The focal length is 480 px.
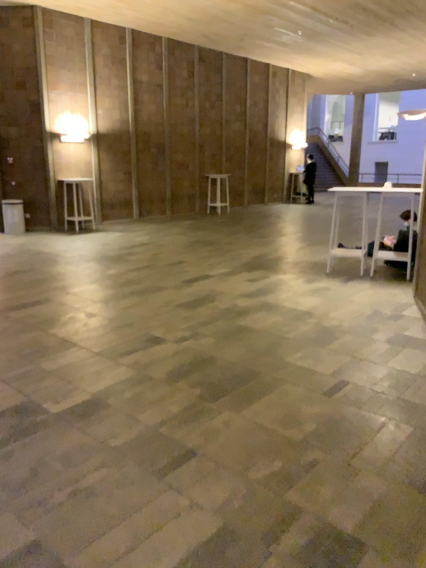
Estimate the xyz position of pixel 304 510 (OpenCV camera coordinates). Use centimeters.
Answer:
(42, 107, 219)

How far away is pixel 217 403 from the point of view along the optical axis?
125 inches

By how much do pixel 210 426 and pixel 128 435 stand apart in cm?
49

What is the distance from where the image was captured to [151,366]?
3.75 meters

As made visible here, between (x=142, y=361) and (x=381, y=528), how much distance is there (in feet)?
7.27

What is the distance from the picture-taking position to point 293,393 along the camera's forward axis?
3322mm

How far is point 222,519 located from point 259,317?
113 inches

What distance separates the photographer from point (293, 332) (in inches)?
176

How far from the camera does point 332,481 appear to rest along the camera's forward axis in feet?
7.84

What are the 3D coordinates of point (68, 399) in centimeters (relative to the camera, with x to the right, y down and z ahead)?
(-97, 82, 321)

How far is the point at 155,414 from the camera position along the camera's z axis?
3021 millimetres

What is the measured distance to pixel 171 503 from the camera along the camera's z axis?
224cm

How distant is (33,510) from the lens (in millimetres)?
2201

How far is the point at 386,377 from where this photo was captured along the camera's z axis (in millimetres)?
3543

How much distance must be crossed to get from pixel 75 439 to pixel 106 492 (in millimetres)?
524

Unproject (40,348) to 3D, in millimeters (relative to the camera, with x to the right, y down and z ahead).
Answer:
(-1478, 606, 4086)

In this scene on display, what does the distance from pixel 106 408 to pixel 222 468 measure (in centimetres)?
96
